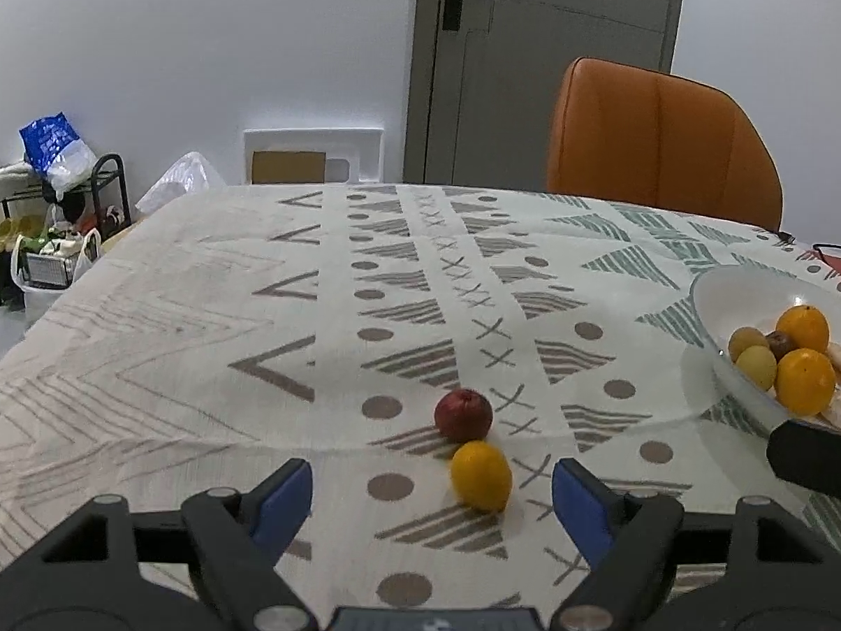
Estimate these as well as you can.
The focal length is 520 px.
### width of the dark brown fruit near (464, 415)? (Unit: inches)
~1.0 inches

